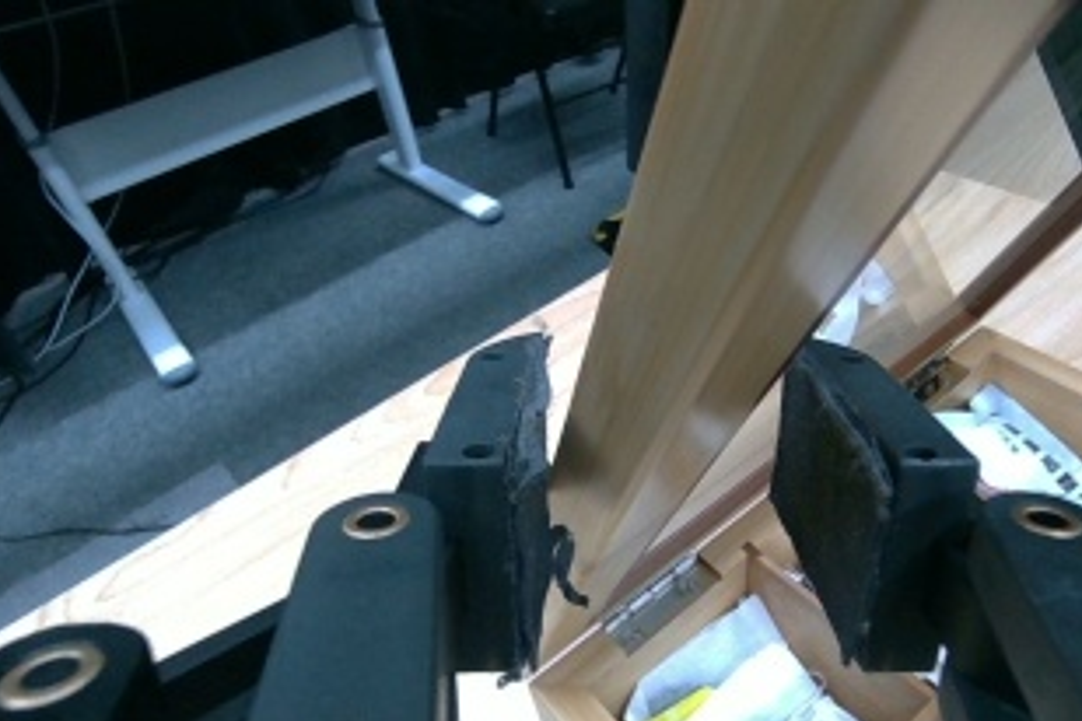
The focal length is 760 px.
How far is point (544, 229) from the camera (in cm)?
180.6
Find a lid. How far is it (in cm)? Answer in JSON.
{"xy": [789, 194], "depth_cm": 5.6}
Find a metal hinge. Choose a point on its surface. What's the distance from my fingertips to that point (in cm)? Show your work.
Where the fingertips would meet: at (680, 434), depth ≈ 11.2 cm
Metal hinge: at (681, 586), depth ≈ 23.5 cm
Ahead = object depth − fingertip depth = 23.5 − 11.2 = 12.3 cm
Right of the fingertips ≈ 1.1 cm
Down from the fingertips ≈ 4.9 cm
Straight-line distance = √(ahead² + right² + down²) = √(12.3² + 1.1² + 4.9²) = 13.3 cm
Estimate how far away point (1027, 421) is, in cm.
29.3
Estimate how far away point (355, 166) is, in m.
2.137
